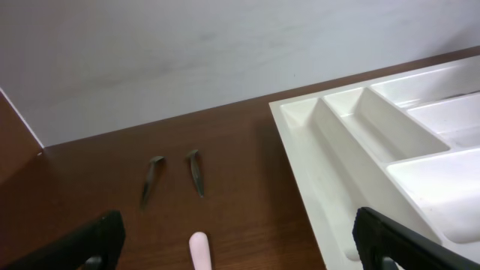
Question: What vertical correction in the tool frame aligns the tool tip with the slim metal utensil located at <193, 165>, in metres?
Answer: 0.162m down

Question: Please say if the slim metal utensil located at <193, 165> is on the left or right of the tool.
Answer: left

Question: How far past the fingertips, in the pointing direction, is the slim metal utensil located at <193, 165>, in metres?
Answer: 0.289m

